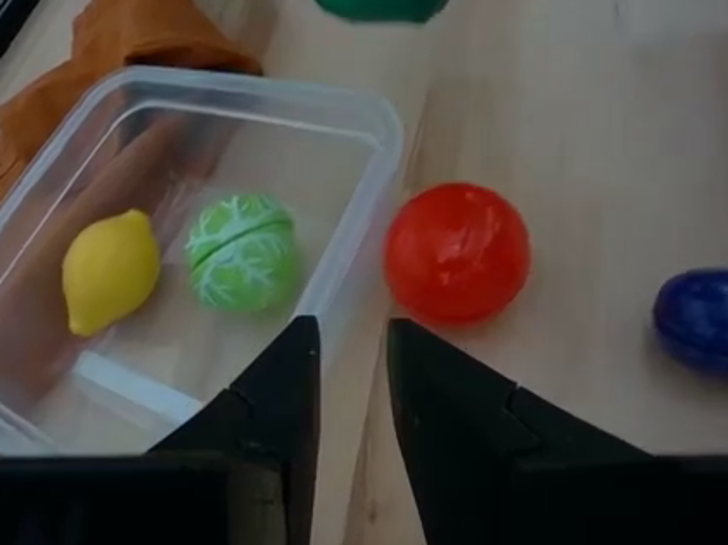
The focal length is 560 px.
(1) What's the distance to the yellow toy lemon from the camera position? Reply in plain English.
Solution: Approximately 0.256 meters.
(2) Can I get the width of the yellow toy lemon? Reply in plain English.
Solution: I'd say 0.046 meters.
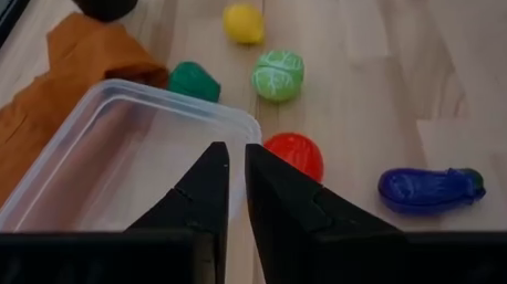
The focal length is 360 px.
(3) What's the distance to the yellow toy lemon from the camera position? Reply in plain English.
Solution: Approximately 0.396 meters.
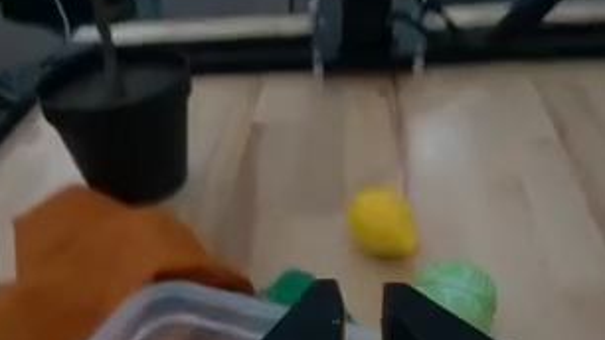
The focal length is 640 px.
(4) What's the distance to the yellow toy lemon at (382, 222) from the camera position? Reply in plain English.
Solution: Approximately 0.423 meters.
